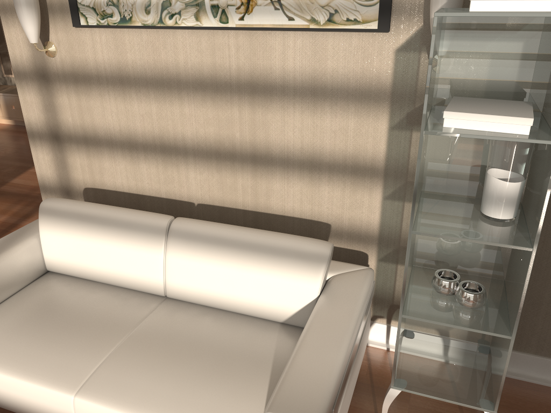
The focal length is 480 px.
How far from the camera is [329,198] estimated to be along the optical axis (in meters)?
2.25

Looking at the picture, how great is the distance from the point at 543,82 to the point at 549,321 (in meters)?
1.14

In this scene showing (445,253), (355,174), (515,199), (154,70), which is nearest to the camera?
(515,199)

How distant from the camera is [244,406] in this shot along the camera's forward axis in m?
1.59

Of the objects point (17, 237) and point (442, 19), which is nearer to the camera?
point (442, 19)

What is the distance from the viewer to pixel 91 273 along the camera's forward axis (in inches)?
89.1

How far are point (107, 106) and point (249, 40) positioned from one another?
883 mm

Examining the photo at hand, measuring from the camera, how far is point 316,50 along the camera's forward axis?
2.00 metres

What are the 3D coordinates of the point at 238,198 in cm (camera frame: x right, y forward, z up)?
(-19, 242, 4)

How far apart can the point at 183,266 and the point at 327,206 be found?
0.72 m

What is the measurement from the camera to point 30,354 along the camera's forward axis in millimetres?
1830

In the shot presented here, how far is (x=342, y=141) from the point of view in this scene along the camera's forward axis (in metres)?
2.11

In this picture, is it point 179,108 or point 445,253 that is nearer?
point 445,253

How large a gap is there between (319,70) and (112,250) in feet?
4.02

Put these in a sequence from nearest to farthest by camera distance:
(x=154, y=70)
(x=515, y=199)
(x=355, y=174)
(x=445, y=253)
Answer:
(x=515, y=199), (x=445, y=253), (x=355, y=174), (x=154, y=70)

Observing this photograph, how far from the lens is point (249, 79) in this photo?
2.15 m

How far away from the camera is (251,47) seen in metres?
2.09

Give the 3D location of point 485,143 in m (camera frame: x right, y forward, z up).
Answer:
(0.72, 1.65, 0.22)

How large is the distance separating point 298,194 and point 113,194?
3.64ft

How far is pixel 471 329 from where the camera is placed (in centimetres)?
155

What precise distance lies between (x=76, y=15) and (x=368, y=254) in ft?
5.99

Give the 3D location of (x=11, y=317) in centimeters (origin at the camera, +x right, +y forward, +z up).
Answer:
(-112, 203, -47)

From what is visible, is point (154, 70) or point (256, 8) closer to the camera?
point (256, 8)
